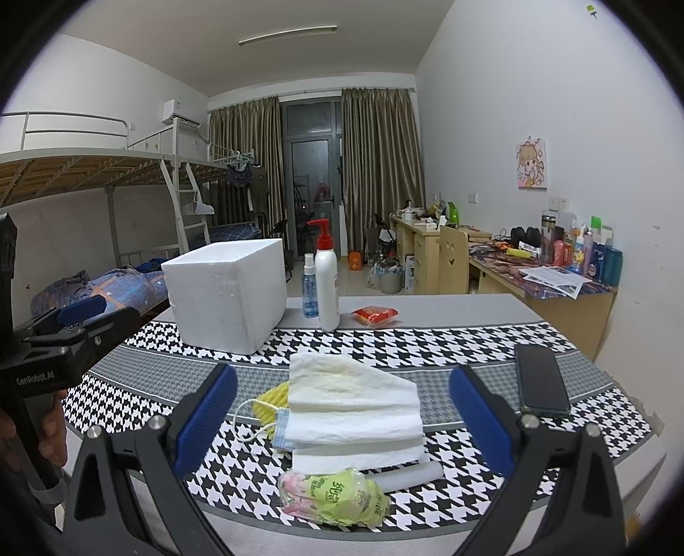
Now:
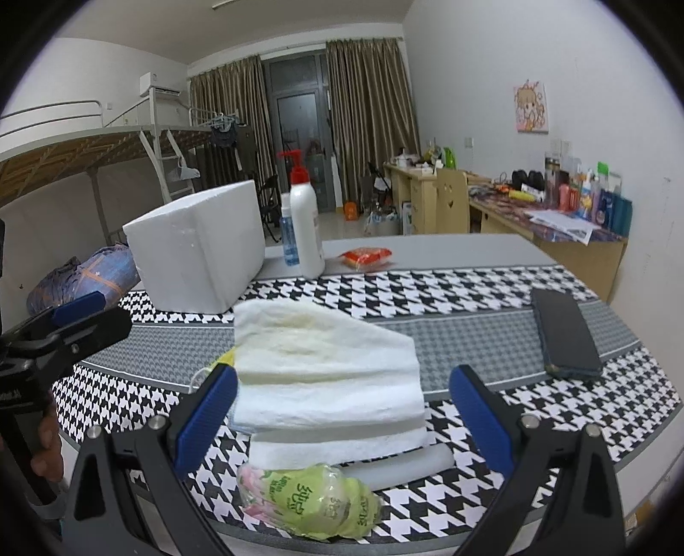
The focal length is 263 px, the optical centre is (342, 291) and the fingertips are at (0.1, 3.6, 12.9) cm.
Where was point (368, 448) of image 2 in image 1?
[383, 459]
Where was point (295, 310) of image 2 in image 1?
[335, 361]
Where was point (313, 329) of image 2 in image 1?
[347, 375]
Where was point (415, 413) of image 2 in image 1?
[418, 434]
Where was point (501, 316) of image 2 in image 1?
[487, 368]
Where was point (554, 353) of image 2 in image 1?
[528, 397]
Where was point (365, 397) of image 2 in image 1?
[383, 423]
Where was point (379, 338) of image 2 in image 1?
[392, 383]
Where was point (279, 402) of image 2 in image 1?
[321, 425]
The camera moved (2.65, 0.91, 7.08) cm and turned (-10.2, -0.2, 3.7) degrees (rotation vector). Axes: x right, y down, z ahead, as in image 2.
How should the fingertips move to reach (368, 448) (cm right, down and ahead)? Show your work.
Match in image 1: (383, 459)
Lens distortion: too large to triangulate
Estimated depth ~ 13.8 cm
Right of the camera ~ 1.6 cm
Down from the camera ~ 9.5 cm
From the fingertips = (right, down, depth) - fingertips = (1.6, 9.5, 13.8) - (0.1, 3.6, 12.9) = (1.5, 5.9, 0.9) cm
Between the fingers? no
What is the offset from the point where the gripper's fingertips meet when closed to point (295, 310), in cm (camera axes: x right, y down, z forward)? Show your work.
Match in image 1: (335, 361)
Lens distortion: small
Corrected for the turn = (335, 361) rotated by (10.2, 0.2, -3.7) degrees = (339, 313)
Shift in x = 339 - 295 = 44 px
Pixels from centre = 339 - 342 = -3 px
Depth = (focal length * move right - pixels from centre * move ahead) / shift = (263 * 2.65 - (-3) * 7.08) / 44 = (696.95 - (-21.24)) / 44 = 718.19 / 44 = 16.3 cm
Right of the camera = (x - centre x) * depth / focal length = (295 - 342) * 16.3 / 263 = -2.9 cm
Down from the camera = (y - centre y) * depth / focal length = (310 - 291) * 16.3 / 263 = 1.2 cm
From the fingertips = (right, down, depth) - fingertips = (-2.9, 1.2, 16.3) - (0.1, 3.6, 12.9) = (-3.0, -2.4, 3.4) cm
Between the fingers? no
